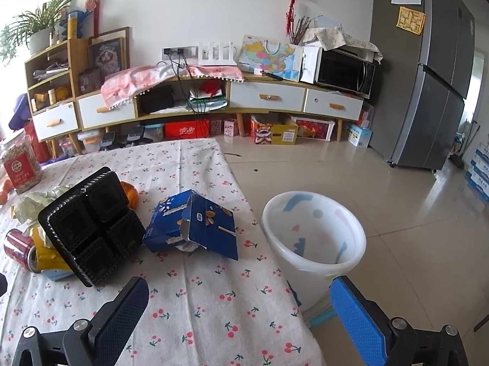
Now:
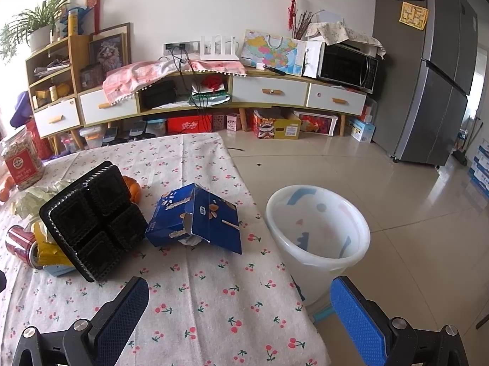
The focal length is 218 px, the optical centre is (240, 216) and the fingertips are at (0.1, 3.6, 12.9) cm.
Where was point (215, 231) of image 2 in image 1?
[212, 238]
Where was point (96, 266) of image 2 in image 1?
[94, 271]
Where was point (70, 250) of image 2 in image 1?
[69, 255]
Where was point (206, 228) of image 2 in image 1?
[203, 234]
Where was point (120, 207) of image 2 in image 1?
[118, 213]
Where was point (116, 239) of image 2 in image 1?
[115, 245]
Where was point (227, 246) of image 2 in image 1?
[223, 253]
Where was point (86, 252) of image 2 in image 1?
[84, 257]
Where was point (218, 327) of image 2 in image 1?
[215, 332]
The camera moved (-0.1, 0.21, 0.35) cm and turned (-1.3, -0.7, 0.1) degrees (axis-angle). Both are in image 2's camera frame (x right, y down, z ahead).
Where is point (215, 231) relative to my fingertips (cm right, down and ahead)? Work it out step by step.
In image 1: (212, 238)
Lens distortion: small
With the camera's turn undone = (212, 238) rotated by (1.3, 0.7, -0.1) degrees = (215, 233)
Shift in y = 233 − 231 = 2 px, too small to triangulate
Depth by eye ≈ 25.8 cm
Right of the camera = (x − centre x) × depth / focal length = (215 − 240) × 25.8 / 218 = -3.0 cm
Down from the camera = (y − centre y) × depth / focal length = (231 − 216) × 25.8 / 218 = 1.8 cm
From the fingertips = (right, down, depth) − fingertips = (-3.0, 1.8, 25.8) − (0.1, 3.6, 12.9) = (-3.1, -1.8, 12.9) cm
Is that point where the fingertips would close? no
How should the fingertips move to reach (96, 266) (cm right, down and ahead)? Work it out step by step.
In image 1: (94, 271)
Lens distortion: too large to triangulate
Depth by eye ≈ 20.4 cm
Right of the camera ≈ -16.4 cm
Down from the camera ≈ 5.7 cm
From the fingertips = (right, down, depth) − fingertips = (-16.4, 5.7, 20.4) − (0.1, 3.6, 12.9) = (-16.5, 2.1, 7.5) cm
Is that point where the fingertips would close? no
